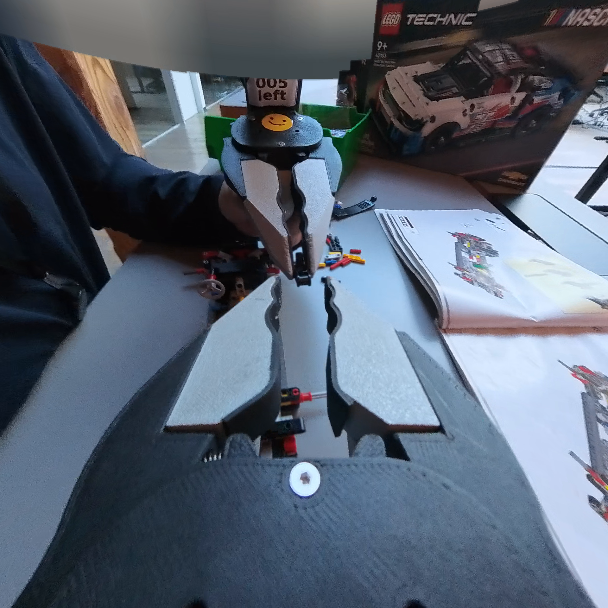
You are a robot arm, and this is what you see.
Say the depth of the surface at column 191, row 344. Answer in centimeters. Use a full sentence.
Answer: Looking through the camera, the surface at column 191, row 344 is about 8.8 centimeters away.
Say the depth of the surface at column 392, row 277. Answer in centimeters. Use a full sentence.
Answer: Looking through the camera, the surface at column 392, row 277 is about 32.3 centimeters away.
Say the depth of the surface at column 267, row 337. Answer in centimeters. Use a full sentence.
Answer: Looking through the camera, the surface at column 267, row 337 is about 9.1 centimeters away.
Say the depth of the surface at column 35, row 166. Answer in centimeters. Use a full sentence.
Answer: Looking through the camera, the surface at column 35, row 166 is about 24.6 centimeters away.
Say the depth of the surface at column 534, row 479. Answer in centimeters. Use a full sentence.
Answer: Looking through the camera, the surface at column 534, row 479 is about 17.1 centimeters away.
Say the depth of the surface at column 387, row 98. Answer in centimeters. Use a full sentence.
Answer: Looking through the camera, the surface at column 387, row 98 is about 56.1 centimeters away.
